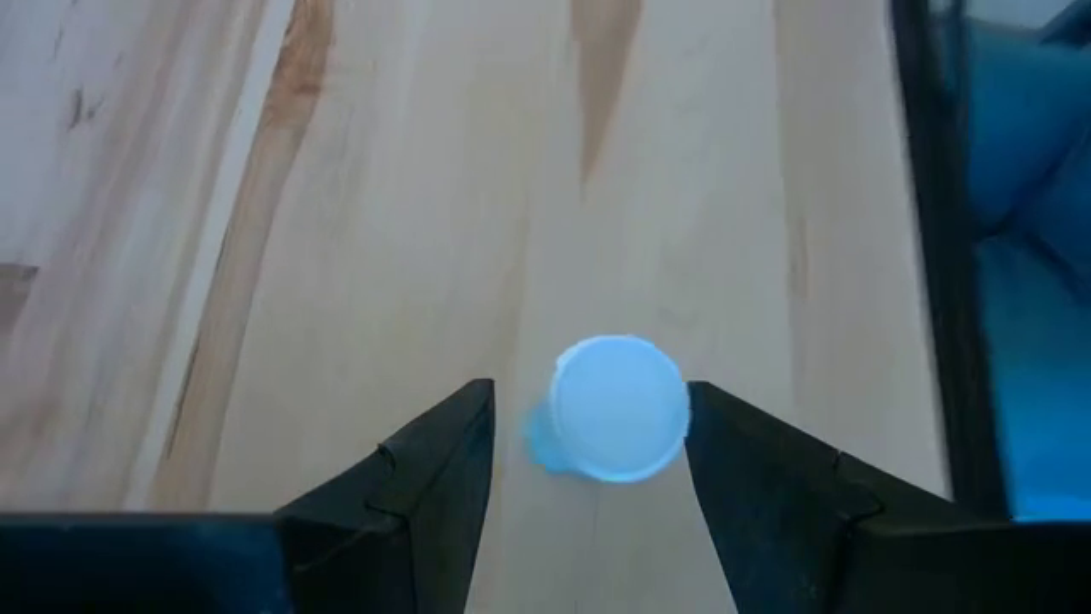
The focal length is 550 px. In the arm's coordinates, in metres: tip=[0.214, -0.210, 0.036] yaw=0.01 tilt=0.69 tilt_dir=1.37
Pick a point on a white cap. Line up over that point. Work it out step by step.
White cap: at (619, 394)
Spot straight below the gripper: (600, 407)
Offset right in the image ≈ 0.002 m
Offset up in the image ≈ 0.001 m
Image right, in the arm's axes = (cos(yaw), sin(yaw)) = (cos(0.01), sin(0.01)) = (1.000, 0.010)
Image up, in the arm's axes = (-sin(yaw), cos(yaw)) = (-0.010, 1.000)
Move = offset right * image right + offset up * image up = 0.002 * (1.000, 0.010) + 0.001 * (-0.010, 1.000) = (0.002, 0.001) m
Target = tip + move = (0.214, -0.210) + (0.002, 0.001) = (0.216, -0.209) m
Length of the move = sqrt(0.002^2 + 0.001^2) = 0.002 m
Lined up to begin with (within 0.02 m)? 0.002 < 0.02, so yes
